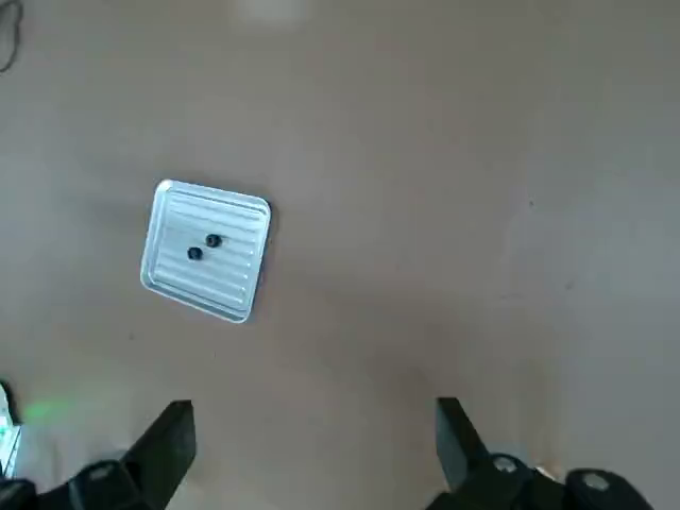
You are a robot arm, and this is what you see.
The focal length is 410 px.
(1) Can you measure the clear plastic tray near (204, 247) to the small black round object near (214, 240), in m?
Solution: Around 0.031 meters.
